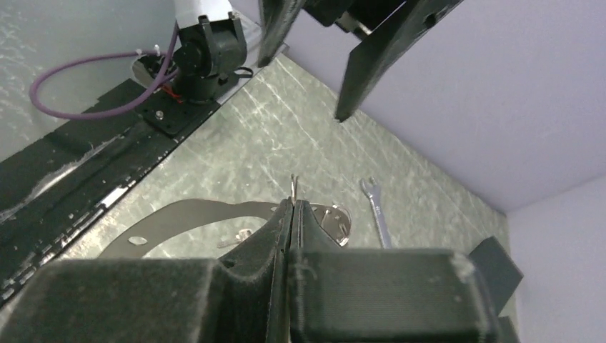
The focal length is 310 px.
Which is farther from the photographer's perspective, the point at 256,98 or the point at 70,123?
the point at 256,98

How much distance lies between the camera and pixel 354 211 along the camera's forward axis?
1.844 ft

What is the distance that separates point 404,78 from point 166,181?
0.521 meters

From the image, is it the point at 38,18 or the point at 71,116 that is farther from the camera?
the point at 38,18

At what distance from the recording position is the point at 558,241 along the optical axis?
0.647 m

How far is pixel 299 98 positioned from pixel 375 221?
0.299 meters

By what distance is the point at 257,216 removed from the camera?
1.529ft

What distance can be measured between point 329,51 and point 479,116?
1.181 feet

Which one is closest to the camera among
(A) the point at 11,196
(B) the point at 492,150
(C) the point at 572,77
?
(A) the point at 11,196

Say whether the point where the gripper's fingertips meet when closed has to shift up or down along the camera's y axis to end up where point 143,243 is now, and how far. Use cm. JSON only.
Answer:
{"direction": "down", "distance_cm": 7.1}

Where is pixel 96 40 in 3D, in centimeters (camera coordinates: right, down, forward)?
(-34.0, -20.8, 49.3)

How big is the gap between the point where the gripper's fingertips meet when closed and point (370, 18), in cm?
16.2

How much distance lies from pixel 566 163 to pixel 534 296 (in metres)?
0.296

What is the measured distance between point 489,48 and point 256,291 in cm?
68.4

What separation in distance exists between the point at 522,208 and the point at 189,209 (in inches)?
31.34

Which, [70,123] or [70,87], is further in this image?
[70,87]

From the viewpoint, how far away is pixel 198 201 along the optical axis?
1.430ft

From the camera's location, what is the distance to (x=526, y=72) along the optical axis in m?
0.585

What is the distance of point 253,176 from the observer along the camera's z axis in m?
0.500

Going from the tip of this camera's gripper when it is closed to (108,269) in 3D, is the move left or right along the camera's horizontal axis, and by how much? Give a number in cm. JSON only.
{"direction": "left", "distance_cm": 1.6}

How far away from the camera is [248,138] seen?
53.6 cm

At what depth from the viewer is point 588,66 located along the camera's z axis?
0.543 meters

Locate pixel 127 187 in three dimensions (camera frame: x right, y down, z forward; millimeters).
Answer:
(-236, 23, 401)

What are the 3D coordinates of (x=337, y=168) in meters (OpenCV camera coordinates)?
(0.056, -0.002, 0.598)

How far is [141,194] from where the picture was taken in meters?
0.404

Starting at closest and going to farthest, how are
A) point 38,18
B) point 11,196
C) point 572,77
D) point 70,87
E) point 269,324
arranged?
point 269,324
point 11,196
point 70,87
point 38,18
point 572,77

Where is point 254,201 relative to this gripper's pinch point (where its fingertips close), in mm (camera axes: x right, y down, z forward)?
(-78, 30, 327)
